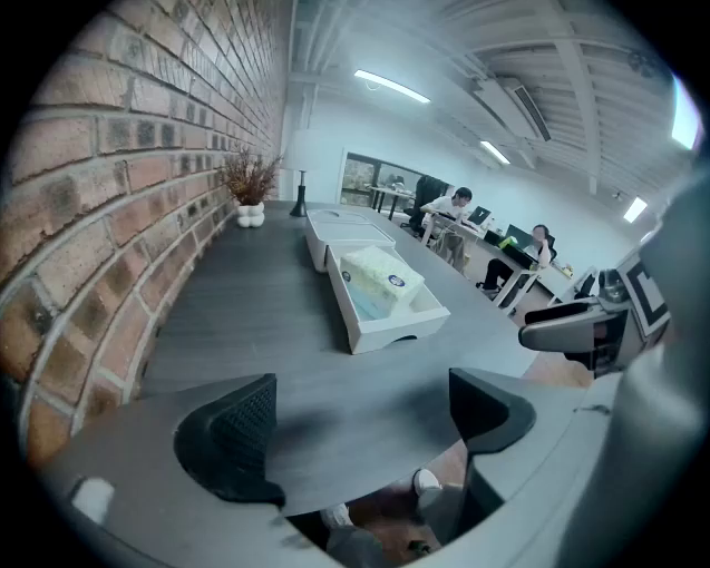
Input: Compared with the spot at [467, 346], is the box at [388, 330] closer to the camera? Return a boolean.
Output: True
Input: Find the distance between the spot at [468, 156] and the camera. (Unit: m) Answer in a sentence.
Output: I'd say 3.37 m.
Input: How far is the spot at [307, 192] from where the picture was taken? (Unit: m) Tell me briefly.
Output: 3.22 m from the camera.
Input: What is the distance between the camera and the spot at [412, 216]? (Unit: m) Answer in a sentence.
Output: It's about 2.40 m away.
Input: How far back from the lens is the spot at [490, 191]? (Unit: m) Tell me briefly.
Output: 3.44 m or so.
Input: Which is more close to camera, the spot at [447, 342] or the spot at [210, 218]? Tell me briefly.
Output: The spot at [447, 342], I think.
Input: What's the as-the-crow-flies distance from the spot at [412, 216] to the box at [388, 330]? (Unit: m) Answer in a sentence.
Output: The distance is about 2.58 m.
